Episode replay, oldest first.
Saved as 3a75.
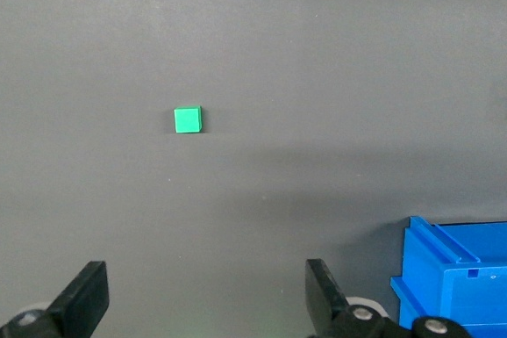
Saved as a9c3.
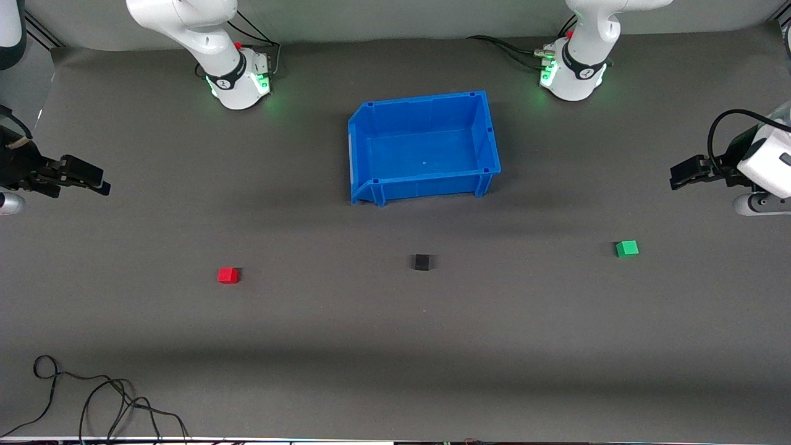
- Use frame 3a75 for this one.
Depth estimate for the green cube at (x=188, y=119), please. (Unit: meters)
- I'd estimate 0.515m.
